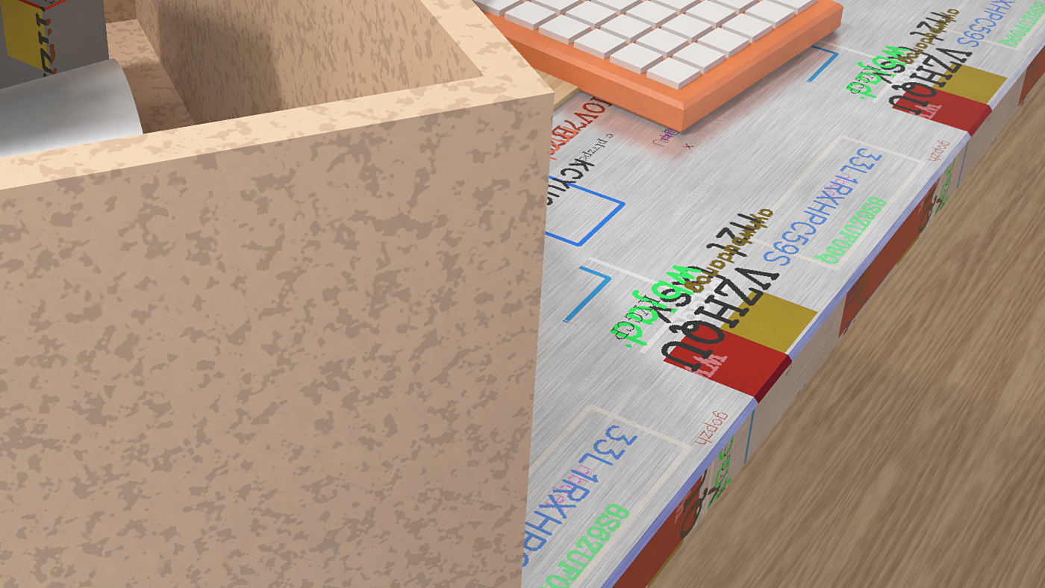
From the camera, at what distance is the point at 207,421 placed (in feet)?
1.276

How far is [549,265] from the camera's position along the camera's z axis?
0.626 m

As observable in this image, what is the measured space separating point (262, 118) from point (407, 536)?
0.415 feet

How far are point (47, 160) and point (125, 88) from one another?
0.774 feet

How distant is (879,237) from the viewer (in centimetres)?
65.2

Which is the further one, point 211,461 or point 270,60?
point 270,60

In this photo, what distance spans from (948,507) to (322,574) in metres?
1.342

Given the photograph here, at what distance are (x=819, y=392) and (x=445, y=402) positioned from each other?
1.445m

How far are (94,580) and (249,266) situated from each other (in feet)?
0.294

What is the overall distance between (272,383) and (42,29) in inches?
10.90

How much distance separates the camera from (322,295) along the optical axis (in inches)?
15.04

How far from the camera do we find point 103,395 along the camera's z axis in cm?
37.3

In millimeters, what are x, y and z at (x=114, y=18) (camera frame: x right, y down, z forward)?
(-178, -120, 749)

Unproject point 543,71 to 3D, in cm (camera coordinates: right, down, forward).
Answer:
(0.9, -9.6, 73.9)

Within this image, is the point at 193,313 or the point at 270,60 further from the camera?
the point at 270,60

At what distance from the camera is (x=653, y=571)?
530 mm

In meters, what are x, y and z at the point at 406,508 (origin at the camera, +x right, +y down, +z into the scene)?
(-0.029, 0.054, 0.431)

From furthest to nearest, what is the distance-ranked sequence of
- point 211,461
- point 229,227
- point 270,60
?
point 270,60 → point 211,461 → point 229,227

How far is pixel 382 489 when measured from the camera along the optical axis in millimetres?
424

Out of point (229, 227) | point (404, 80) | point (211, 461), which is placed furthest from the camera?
point (404, 80)

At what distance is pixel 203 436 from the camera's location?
1.282 ft

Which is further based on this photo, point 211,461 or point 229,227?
point 211,461

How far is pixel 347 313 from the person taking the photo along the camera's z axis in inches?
15.28
